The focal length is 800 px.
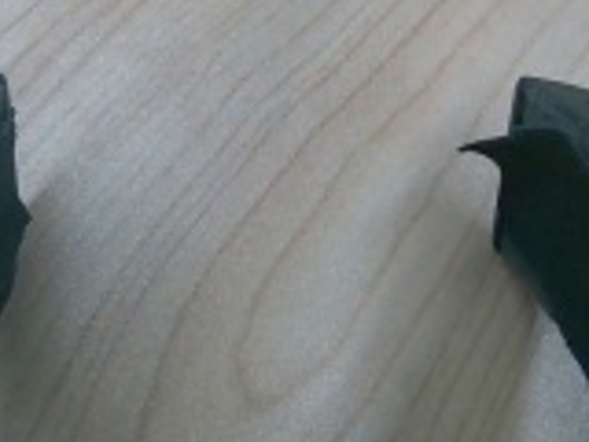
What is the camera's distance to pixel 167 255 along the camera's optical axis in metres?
0.104

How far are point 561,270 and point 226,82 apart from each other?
0.052 m

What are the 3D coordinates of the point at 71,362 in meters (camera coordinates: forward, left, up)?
(0.097, 0.027, -0.017)

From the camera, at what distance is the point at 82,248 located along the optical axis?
0.337 ft

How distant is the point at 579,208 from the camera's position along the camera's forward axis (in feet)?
0.275

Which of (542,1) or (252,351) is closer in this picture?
(252,351)

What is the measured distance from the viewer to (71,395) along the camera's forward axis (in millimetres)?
96

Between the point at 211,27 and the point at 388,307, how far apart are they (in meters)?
0.048

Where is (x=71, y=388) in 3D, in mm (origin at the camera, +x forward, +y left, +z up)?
(96, 27, -20)

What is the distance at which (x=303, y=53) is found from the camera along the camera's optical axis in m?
0.117

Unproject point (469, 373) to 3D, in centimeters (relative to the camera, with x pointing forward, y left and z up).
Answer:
(10.3, -2.1, -1.8)

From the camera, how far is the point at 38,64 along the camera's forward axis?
0.366 ft

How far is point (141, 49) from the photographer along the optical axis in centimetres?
11.4

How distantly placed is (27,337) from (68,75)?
38mm

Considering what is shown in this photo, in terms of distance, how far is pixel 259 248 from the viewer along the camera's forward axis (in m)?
0.106

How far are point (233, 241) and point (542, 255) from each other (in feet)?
0.123

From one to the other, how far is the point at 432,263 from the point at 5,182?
0.180 ft

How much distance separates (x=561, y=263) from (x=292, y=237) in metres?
0.034

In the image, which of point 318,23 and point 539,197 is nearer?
point 539,197

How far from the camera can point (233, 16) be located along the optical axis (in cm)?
11.8
